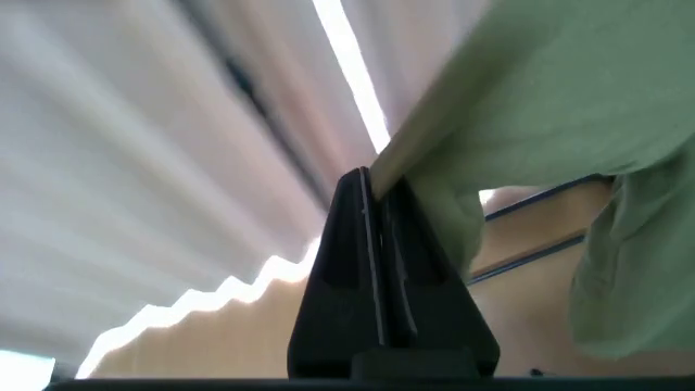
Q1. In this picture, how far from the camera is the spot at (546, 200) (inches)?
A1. Its depth is about 42.1 in.

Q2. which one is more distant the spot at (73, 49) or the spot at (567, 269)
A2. The spot at (567, 269) is further away.

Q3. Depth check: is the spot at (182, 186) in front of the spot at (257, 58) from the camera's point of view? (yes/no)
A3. No

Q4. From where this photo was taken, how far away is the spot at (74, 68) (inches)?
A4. It's 20.3 in away.

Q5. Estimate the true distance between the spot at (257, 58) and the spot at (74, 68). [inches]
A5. They're about 10.7 in apart.

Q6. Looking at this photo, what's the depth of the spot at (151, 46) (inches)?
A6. Around 21.4 in.

